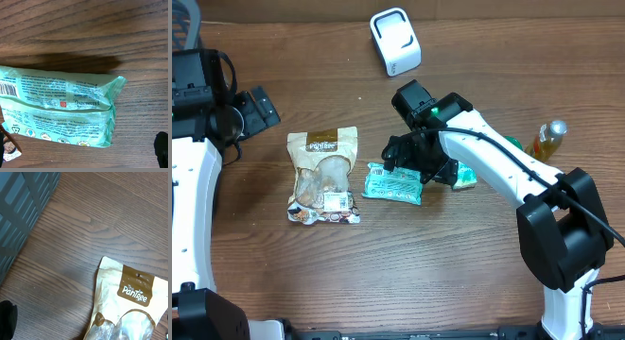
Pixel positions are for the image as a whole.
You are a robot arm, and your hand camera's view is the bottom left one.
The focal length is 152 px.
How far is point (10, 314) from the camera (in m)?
0.092
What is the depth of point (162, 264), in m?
0.310
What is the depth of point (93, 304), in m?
0.288
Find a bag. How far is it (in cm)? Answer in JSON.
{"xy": [136, 298], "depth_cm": 27.8}
